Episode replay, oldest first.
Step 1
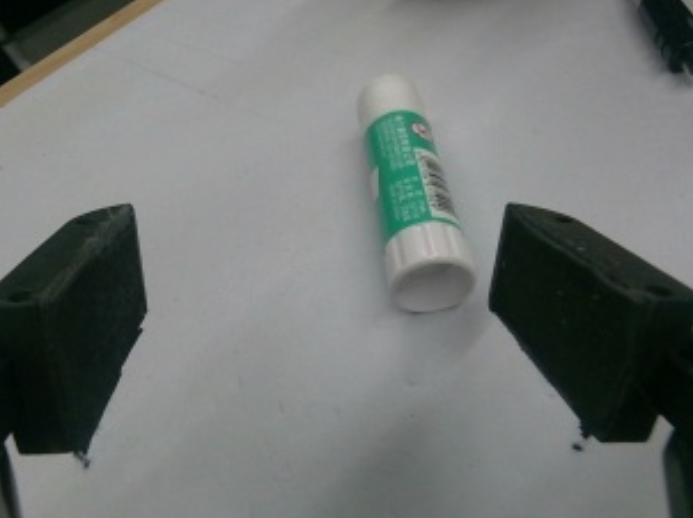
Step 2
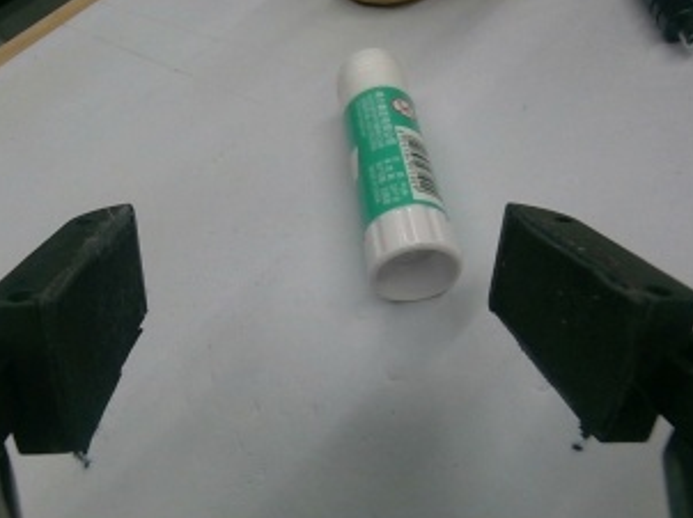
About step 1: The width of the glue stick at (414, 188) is 2cm.
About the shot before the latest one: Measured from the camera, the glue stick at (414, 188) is 16cm away.
